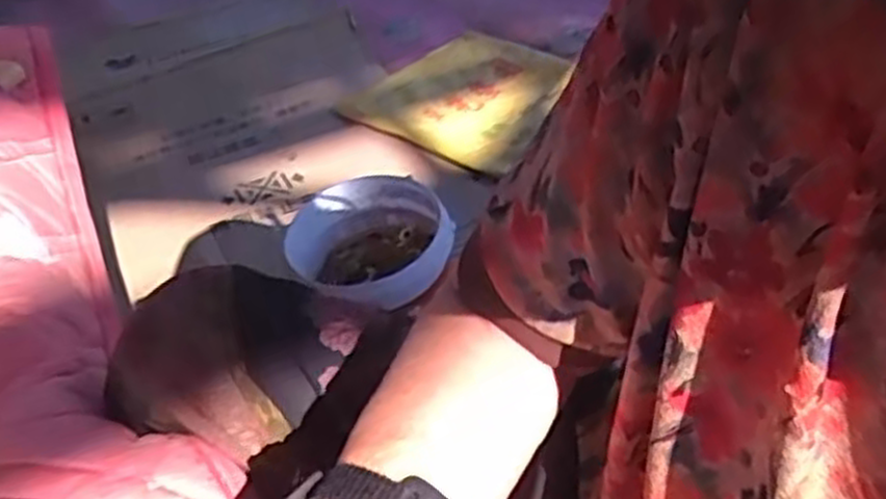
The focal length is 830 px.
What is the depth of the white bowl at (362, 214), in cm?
106.6
